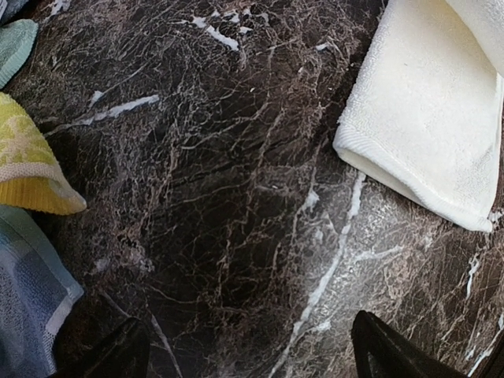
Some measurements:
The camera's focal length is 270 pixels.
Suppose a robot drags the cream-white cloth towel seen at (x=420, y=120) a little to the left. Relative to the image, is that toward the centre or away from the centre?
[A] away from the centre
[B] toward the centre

B

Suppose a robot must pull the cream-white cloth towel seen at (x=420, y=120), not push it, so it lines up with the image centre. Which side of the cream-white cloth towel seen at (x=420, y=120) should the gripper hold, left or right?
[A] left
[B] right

A

